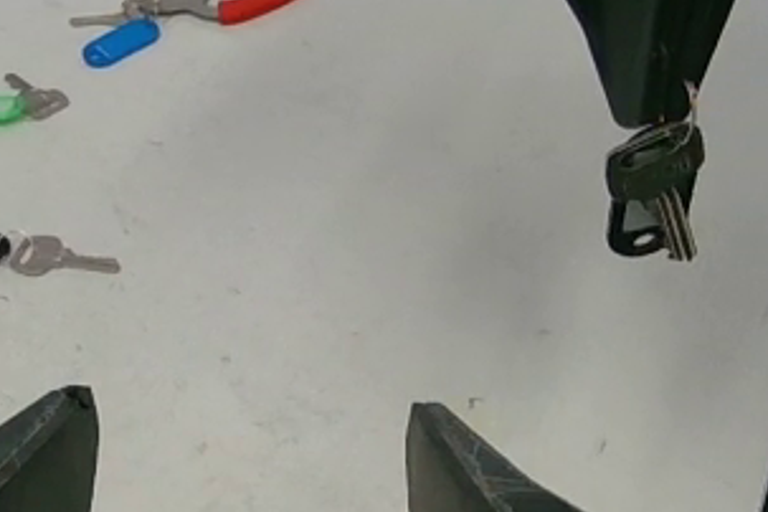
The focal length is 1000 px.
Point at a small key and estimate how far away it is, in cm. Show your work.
Pixel: (652, 168)
Edges: (612, 191), (690, 191)
Size in the image = 690 - 612 = 78 px
Physical size ≈ 2.0 cm
Depth = focal length * physical size / size in the image = 1000 * 2.0 / 78 = 25.6 cm
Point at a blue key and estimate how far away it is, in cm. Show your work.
Pixel: (135, 34)
Edges: (85, 60), (155, 25)
Size in the image = sqrt((155 - 85)^2 + (60 - 25)^2) = 78 px
Physical size ≈ 4.7 cm
Depth = focal length * physical size / size in the image = 1000 * 4.7 / 78 = 60.3 cm
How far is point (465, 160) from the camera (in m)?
0.48
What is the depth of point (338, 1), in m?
0.59
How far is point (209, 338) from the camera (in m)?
0.42
